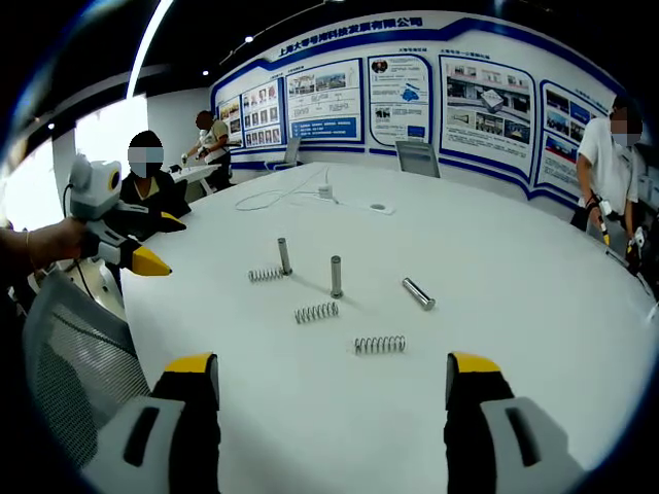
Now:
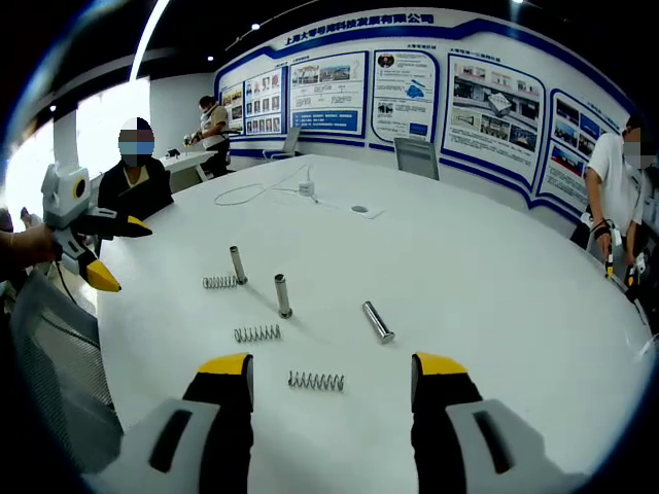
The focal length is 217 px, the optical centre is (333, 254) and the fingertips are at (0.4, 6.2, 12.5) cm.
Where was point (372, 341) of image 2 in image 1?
[416, 308]
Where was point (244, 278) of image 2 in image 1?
[289, 269]
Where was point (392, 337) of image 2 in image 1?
[434, 303]
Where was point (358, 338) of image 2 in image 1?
[404, 307]
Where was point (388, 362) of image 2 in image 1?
[434, 325]
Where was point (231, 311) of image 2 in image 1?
[283, 297]
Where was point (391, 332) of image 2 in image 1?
[432, 299]
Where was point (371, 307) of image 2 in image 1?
[410, 282]
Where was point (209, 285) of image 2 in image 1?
[255, 277]
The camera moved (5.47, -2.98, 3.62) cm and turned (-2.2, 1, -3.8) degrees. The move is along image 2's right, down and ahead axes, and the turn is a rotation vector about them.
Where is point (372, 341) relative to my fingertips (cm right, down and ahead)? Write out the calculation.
Same point in image 1: (416, 308)
Lens distortion: small
With the camera's turn undone = (416, 308) rotated by (2.2, -1, 3.8) degrees = (408, 304)
Shift in y = 304 - 341 = -37 px
Pixels from centre = 304 - 254 = 50 px
Depth = (focal length · move down - pixels from centre · move ahead) / shift = (217 · (-2.98) - 50 · 3.62) / (-37) = (-646.66 - 181) / (-37) = -827.66 / (-37) = 22.4 cm
Right of the camera ≈ 4.3 cm
Down from the camera ≈ 9.6 cm
From the fingertips = (right, down, depth) - fingertips = (4.3, 9.6, 22.4) - (0.4, 6.2, 12.5) = (3.9, 3.4, 9.9) cm
Between the fingers? no
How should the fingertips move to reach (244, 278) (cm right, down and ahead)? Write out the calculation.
Same point in image 1: (289, 269)
Lens distortion: too large to triangulate
Estimated depth ≈ 29.2 cm
Right of the camera ≈ -12.8 cm
Down from the camera ≈ 3.4 cm
From the fingertips = (right, down, depth) - fingertips = (-12.8, 3.4, 29.2) - (0.4, 6.2, 12.5) = (-13.2, -2.8, 16.7) cm
Between the fingers? no
